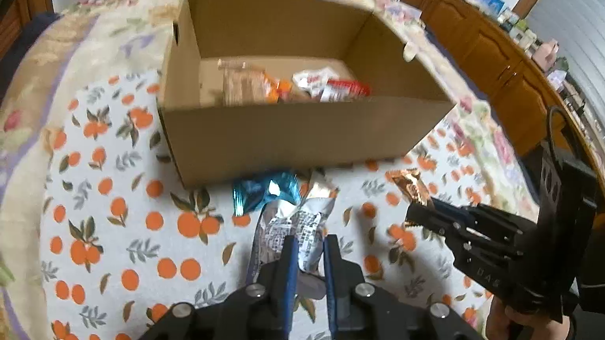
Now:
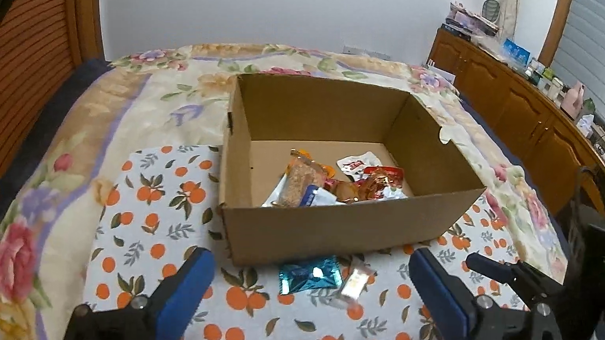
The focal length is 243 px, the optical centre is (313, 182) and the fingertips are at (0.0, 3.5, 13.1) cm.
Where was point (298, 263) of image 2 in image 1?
[252, 179]
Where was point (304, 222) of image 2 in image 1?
[252, 124]
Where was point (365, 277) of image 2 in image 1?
[325, 193]
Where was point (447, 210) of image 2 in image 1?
[411, 120]
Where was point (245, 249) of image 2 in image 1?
[190, 163]
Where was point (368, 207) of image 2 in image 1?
[321, 106]
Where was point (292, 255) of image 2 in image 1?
[245, 169]
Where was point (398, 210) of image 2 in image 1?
[358, 112]
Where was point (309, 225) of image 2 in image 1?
[258, 129]
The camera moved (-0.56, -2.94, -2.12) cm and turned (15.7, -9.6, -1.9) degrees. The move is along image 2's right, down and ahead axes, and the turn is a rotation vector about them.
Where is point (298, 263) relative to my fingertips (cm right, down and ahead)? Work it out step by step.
In image 1: (252, 179)
Lens distortion: too large to triangulate
Depth by eye ≈ 27.0 cm
Right of the camera ≈ -1.7 cm
Down from the camera ≈ 9.5 cm
From the fingertips = (right, down, depth) - fingertips = (-1.7, 9.5, 27.0) - (0.0, 3.5, 13.1) = (-1.7, 6.0, 13.9) cm
Would closing now pinch that exact spot? no
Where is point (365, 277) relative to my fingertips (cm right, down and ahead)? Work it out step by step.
In image 1: (325, 193)
Lens distortion: too large to triangulate
Depth by eye ≈ 26.8 cm
Right of the camera ≈ 6.2 cm
Down from the camera ≈ 11.4 cm
From the fingertips = (right, down, depth) - fingertips = (6.2, 11.4, 26.8) - (0.0, 3.5, 13.1) = (6.2, 7.9, 13.7) cm
Would closing now pinch that exact spot? no
